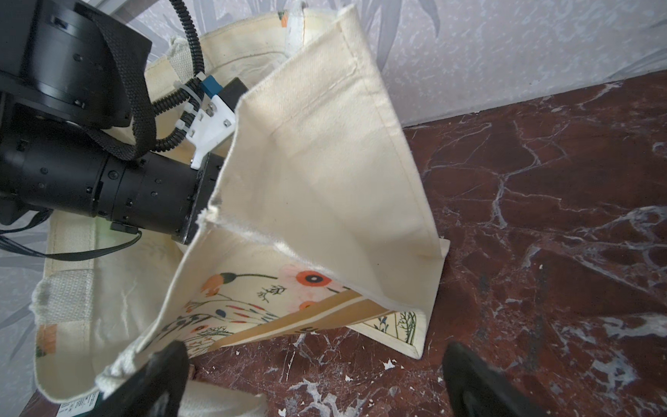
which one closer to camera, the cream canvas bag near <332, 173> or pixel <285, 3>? the cream canvas bag near <332, 173>
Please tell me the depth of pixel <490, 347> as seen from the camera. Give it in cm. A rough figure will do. 28 centimetres
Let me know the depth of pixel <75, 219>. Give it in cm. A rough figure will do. 21 centimetres
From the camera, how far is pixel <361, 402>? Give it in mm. 289 millimetres
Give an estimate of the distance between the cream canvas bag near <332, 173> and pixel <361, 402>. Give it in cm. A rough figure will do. 25 centimetres
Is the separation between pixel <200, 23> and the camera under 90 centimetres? yep
